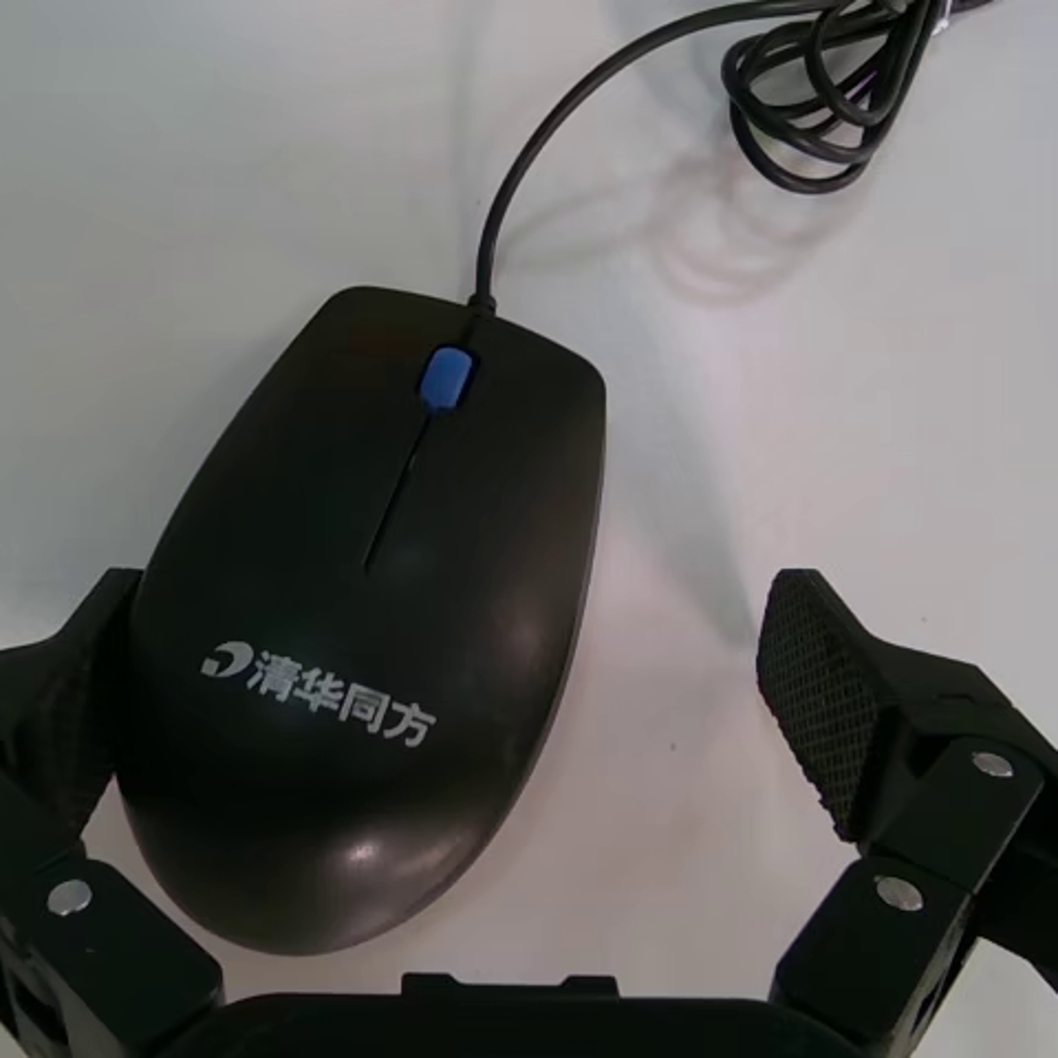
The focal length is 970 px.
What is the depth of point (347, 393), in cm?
14.0
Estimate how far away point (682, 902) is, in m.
0.14
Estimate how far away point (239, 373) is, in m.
0.17
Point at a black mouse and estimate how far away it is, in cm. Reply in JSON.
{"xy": [360, 605], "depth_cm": 12.0}
